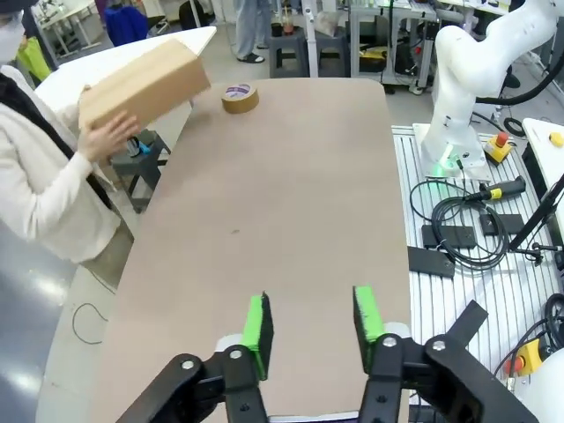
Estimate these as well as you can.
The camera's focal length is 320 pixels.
Say which is nearer to the lens: the surface at x=123, y=36 or the surface at x=206, y=107. Answer in a sentence. It looks like the surface at x=206, y=107 is nearer.
Say which is nearer to the lens: the surface at x=394, y=92 or the surface at x=108, y=357. Answer in a sentence. It looks like the surface at x=108, y=357 is nearer.
Say which is nearer to the lens: the surface at x=141, y=350 or the surface at x=215, y=124. Answer in a sentence. It looks like the surface at x=141, y=350 is nearer.
Give the 3D distance separating the surface at x=141, y=350 and the surface at x=108, y=357. Answer in a sentence. I'd say 80 mm.
Give me the direct distance from the surface at x=372, y=50 to the surface at x=215, y=124. Tell me briefly. Approximately 1995 mm.
Determine whether the surface at x=372, y=50 is positioned at a distance of less than 1000 mm from the camera. Return a boolean. false
